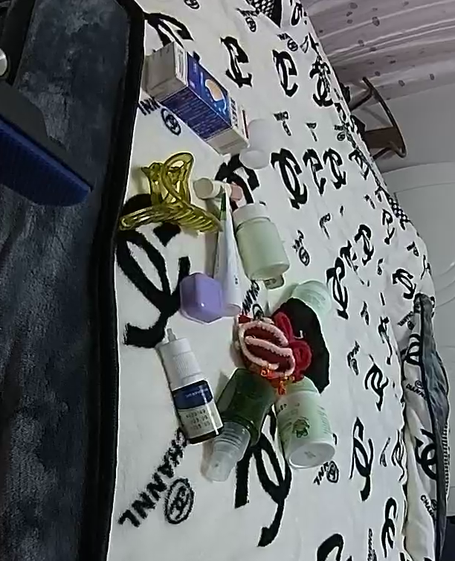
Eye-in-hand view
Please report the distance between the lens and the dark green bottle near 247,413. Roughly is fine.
30 cm
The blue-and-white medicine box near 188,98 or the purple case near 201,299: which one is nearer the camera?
the purple case
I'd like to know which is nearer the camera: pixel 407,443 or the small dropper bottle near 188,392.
the small dropper bottle near 188,392
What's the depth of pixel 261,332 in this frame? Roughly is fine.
37 cm
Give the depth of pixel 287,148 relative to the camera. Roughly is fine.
69 cm
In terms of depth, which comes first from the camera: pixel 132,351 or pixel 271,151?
pixel 132,351
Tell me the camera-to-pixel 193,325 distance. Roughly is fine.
32 cm
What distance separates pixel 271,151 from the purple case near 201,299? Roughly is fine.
36 cm
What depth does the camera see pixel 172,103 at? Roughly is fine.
37 cm
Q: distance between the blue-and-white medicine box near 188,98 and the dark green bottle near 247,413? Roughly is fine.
26 cm
